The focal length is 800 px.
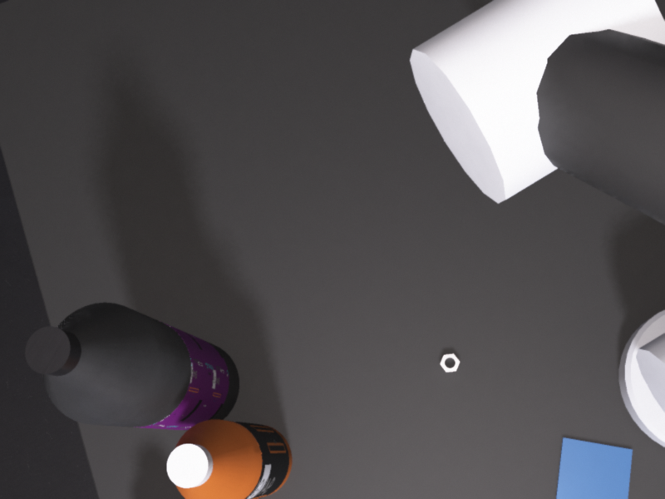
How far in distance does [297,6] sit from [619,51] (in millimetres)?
552

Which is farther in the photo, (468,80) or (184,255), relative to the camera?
(184,255)

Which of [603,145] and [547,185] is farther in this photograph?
[547,185]

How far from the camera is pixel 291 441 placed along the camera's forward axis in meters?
0.779

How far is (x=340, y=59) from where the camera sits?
86.7 cm

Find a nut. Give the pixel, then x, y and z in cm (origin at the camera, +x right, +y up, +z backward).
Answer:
(450,357), at (11.2, -10.3, -76.8)

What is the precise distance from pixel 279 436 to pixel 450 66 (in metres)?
0.447

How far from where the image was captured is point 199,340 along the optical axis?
728 mm

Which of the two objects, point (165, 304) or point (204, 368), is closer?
point (204, 368)

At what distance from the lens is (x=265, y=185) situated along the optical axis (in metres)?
0.845

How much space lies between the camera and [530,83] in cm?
42.1

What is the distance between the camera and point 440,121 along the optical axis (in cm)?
50.0

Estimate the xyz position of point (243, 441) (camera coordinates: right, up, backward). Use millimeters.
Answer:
(-70, -149, -627)

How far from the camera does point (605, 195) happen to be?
31.20 inches

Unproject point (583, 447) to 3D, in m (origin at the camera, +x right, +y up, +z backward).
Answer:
(0.231, -0.181, -0.738)

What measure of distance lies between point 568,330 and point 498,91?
40.7 cm

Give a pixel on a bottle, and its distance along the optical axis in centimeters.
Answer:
[229,461], 60.5 centimeters

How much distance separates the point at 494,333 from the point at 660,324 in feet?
0.489

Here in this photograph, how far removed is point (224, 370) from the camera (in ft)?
2.467
